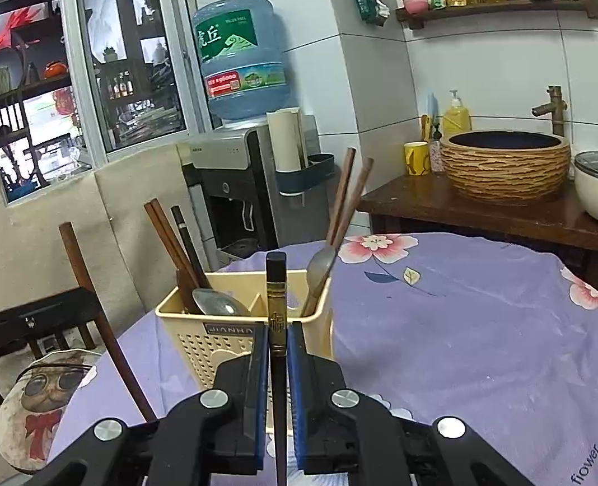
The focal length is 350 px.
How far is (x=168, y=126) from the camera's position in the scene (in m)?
1.124

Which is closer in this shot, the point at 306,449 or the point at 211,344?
the point at 306,449

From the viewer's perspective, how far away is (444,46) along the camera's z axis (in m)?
1.005

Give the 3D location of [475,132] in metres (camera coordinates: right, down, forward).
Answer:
(0.563, -0.345, 0.953)

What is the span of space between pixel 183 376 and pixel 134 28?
1.192 metres

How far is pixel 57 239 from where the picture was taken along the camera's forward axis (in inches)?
33.89

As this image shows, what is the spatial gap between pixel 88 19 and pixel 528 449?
4.759 ft

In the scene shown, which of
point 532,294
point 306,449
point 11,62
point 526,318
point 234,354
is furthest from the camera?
point 11,62

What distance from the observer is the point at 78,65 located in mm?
816

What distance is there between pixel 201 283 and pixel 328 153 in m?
0.852

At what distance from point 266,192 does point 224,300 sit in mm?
719

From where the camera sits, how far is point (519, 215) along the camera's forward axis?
0.678 m

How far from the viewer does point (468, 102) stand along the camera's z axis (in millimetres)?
1039

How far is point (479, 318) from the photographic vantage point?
409 millimetres

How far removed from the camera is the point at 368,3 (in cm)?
85.6

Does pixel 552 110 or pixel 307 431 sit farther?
pixel 552 110

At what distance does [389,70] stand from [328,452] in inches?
47.30

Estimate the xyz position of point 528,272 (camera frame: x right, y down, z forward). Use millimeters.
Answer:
(369, 48, 462)

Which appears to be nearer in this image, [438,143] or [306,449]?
[306,449]

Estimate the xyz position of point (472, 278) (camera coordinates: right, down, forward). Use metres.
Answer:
(0.276, 0.056, 0.496)

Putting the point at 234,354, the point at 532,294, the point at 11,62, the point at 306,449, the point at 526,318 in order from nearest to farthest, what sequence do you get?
the point at 306,449 < the point at 234,354 < the point at 526,318 < the point at 532,294 < the point at 11,62

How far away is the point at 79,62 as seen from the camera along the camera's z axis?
0.819 meters

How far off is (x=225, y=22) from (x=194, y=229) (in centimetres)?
71.4
